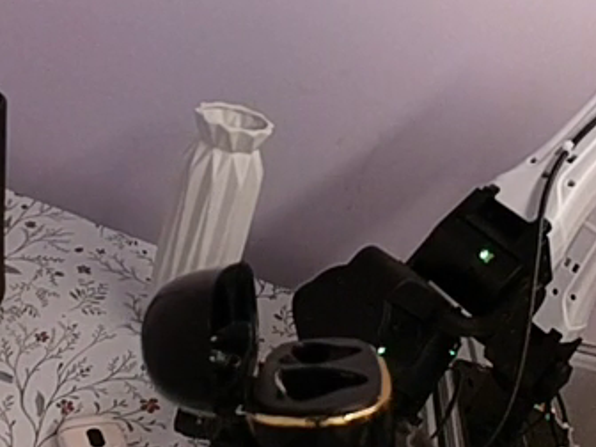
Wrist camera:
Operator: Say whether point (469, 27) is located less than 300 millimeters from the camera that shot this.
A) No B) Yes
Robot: A) No
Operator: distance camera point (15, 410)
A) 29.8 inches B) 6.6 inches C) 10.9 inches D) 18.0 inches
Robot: D) 18.0 inches
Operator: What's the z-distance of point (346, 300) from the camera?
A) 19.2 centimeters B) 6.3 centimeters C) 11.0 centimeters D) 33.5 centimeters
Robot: D) 33.5 centimeters
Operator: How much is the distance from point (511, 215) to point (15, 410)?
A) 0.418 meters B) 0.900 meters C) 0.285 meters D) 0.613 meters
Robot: A) 0.418 meters
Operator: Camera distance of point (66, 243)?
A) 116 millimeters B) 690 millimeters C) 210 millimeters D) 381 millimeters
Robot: B) 690 millimeters
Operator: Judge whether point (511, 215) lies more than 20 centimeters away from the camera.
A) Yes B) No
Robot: A) Yes
